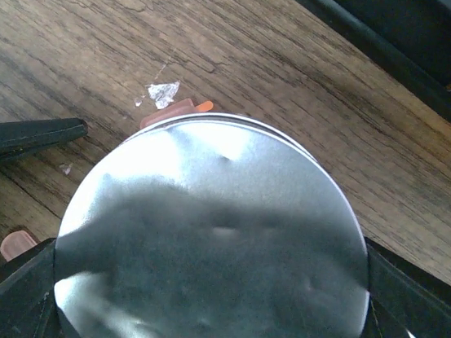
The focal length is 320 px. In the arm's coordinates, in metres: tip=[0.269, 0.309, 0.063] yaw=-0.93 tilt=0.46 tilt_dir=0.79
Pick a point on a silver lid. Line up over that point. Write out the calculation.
Silver lid: at (208, 230)
Spot straight below the gripper: (205, 257)
Offset right in the image ≈ 0.001 m
Offset up in the image ≈ 0.013 m
Image right, in the arm's axes = (cos(yaw), sin(yaw)) = (cos(-0.93), sin(-0.93)) = (0.598, -0.802)
Image up, in the arm's axes = (-sin(yaw), cos(yaw)) = (0.802, 0.598)
Move = offset right × image right + offset up × image up = 0.001 × (0.598, -0.802) + 0.013 × (0.802, 0.598) = (0.011, 0.007) m
Goal = tip + move = (0.269, 0.309) + (0.011, 0.007) = (0.280, 0.316) m
Distance to move = √(0.011² + 0.007²) = 0.013 m
Already lined up (within 0.02 m)? 0.013 < 0.02, so yes
